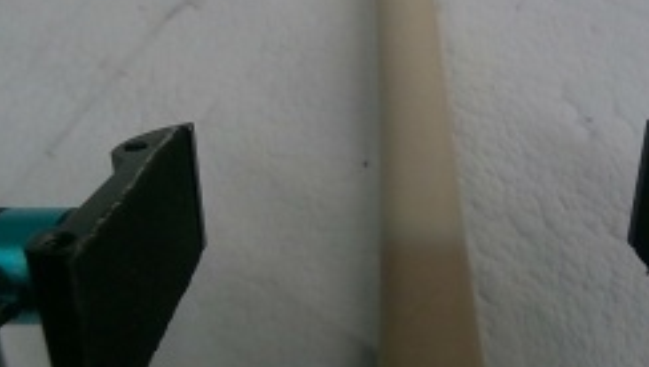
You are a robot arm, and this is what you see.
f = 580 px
From the lens, the spot at pixel 227,46 is about 13.6 cm away.
The spot at pixel 232,118 lies at roughly 13.0 cm from the camera.
Of the two, the spot at pixel 139,203 and the spot at pixel 605,17, the one nearest the camera is the spot at pixel 139,203.
As the crow flies, the spot at pixel 299,307 to the spot at pixel 605,17 is 9.8 cm.
